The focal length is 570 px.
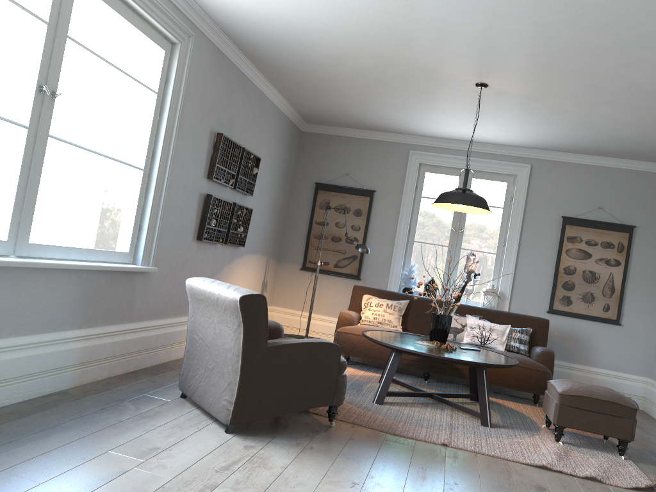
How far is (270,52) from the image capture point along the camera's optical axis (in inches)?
194

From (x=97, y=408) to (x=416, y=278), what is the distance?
14.4 ft

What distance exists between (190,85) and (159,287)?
1595 mm

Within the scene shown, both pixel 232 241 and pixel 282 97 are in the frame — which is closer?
pixel 232 241

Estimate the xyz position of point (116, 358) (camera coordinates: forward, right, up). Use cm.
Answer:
(396, -148, -81)

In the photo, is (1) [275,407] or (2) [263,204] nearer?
(1) [275,407]

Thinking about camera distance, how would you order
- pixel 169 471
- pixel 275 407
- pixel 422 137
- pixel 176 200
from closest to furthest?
pixel 169 471 → pixel 275 407 → pixel 176 200 → pixel 422 137

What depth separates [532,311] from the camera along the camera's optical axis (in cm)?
661

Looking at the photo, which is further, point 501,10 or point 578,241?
point 578,241

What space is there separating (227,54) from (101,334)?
261 cm

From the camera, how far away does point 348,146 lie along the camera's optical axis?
23.7 feet

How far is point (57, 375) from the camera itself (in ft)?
11.0

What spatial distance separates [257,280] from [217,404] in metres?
3.44

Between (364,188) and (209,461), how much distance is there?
483cm

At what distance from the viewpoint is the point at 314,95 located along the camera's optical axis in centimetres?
598

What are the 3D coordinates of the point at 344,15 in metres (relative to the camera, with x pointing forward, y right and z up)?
(3.95, 0.12, 1.58)

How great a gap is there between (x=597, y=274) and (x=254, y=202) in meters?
3.95

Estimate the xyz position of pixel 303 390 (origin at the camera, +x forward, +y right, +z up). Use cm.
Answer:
(338, -14, -88)

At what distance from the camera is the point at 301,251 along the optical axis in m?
7.27

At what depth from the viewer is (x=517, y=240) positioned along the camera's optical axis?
6.66 metres

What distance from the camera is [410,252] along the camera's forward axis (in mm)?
7003

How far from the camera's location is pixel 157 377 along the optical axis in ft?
13.5

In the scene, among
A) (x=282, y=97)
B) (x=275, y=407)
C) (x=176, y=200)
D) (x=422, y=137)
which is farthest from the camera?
(x=422, y=137)
